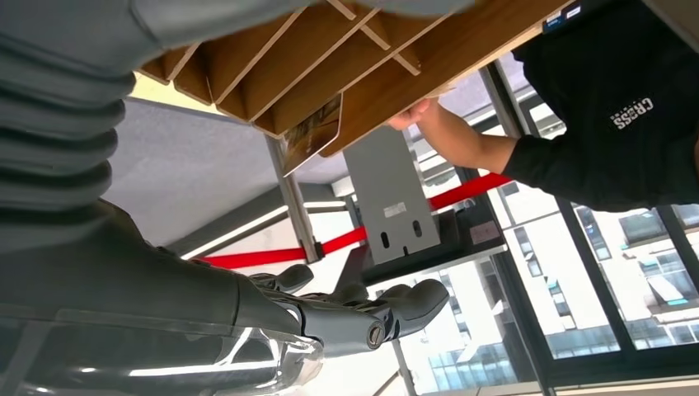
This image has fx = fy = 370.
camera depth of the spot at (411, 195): 1038 mm.
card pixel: (311, 133)
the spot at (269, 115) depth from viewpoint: 261 mm.
